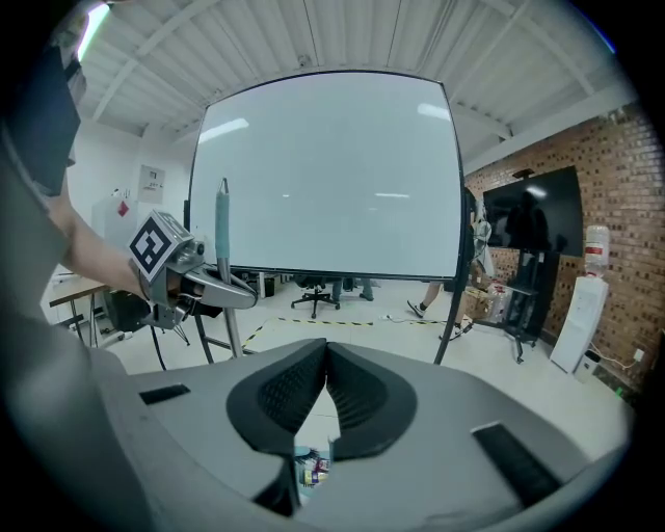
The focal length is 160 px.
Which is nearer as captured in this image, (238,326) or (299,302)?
(238,326)

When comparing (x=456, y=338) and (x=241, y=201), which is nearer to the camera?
(x=241, y=201)

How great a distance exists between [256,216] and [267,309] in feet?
5.473

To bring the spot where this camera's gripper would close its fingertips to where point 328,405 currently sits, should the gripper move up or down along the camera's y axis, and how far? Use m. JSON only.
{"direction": "down", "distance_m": 0.769}

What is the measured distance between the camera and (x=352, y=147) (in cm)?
45.9

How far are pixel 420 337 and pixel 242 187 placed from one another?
1.835m

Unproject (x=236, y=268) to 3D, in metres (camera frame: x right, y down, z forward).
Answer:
(-0.375, 0.013, 0.592)

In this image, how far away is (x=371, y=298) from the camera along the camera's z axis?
238.3cm

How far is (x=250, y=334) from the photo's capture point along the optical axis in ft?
4.558

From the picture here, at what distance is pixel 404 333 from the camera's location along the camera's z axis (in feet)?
4.822

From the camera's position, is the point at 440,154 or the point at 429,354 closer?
the point at 440,154

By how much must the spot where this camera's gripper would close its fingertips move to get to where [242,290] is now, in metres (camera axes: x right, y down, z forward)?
(-0.116, -0.017, 0.103)

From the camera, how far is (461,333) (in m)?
1.310

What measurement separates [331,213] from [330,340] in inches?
48.71

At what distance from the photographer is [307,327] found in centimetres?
158.0

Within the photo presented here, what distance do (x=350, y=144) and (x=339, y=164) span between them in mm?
85

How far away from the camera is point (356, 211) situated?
1.633 ft

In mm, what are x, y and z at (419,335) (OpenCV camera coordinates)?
(942, 717, 1404)

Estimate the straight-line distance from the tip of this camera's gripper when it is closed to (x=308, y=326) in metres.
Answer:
1.626

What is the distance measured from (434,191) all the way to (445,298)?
2.635 metres

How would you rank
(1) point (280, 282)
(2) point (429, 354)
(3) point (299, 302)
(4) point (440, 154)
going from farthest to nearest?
(1) point (280, 282)
(3) point (299, 302)
(2) point (429, 354)
(4) point (440, 154)

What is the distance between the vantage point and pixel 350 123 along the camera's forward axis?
44.1 cm

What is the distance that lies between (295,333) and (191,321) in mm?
1266

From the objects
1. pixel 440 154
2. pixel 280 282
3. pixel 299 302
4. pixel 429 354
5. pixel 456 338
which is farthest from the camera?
pixel 280 282

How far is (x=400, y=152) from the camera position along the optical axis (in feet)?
1.448

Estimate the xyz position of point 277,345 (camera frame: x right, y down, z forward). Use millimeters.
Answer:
(-439, 708, 1266)

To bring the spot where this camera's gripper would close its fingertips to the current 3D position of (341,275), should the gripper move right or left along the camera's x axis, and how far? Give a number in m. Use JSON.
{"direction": "right", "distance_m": 0.054}
